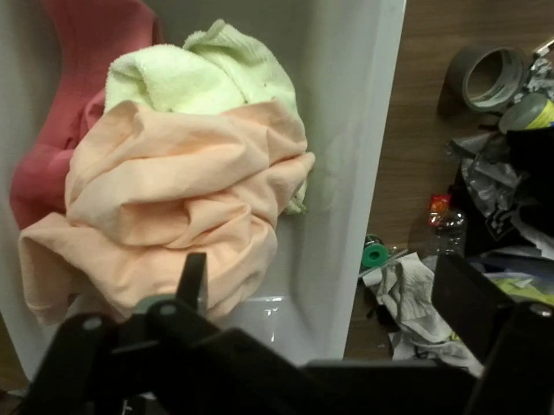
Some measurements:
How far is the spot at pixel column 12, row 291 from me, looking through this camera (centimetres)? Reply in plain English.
Relative to the camera, the spot at pixel column 12, row 291 sits at a depth of 30.2 cm.

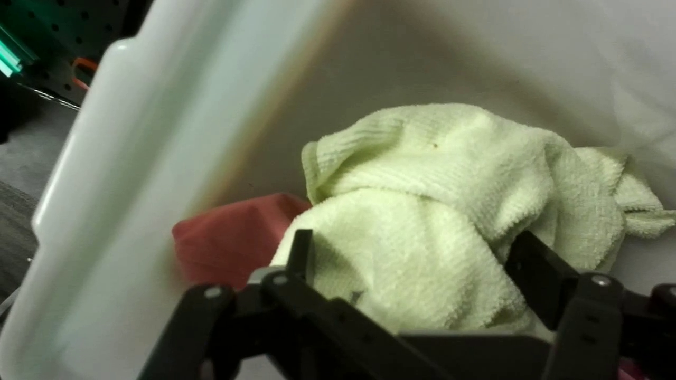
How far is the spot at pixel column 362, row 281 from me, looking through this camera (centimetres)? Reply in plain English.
Relative to the camera, the spot at pixel column 362, row 281 sits at a depth of 15.2 cm.

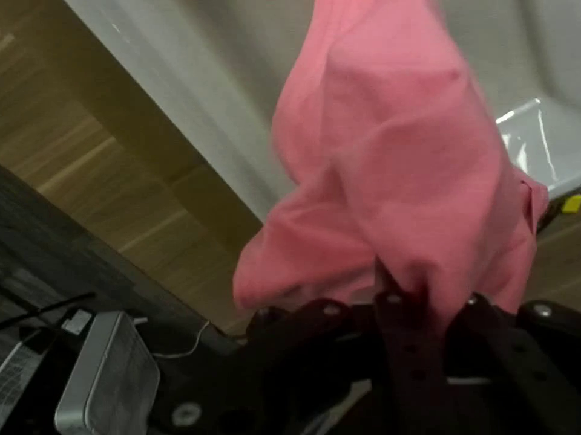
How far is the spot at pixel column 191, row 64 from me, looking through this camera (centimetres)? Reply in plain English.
Relative to the camera, the spot at pixel column 191, row 64 sits at a depth of 30.4 cm.

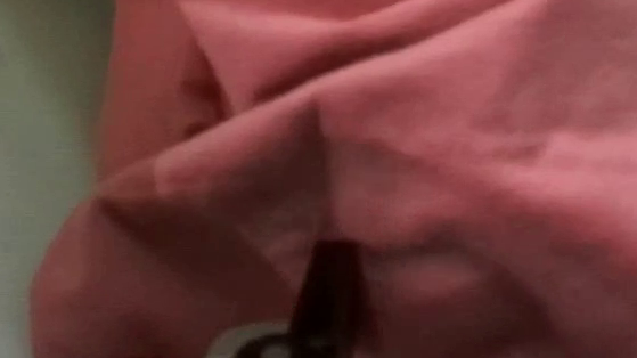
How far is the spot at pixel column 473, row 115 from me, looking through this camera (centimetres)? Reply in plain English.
Relative to the camera, the spot at pixel column 473, row 115 sits at a depth of 12.7 cm.

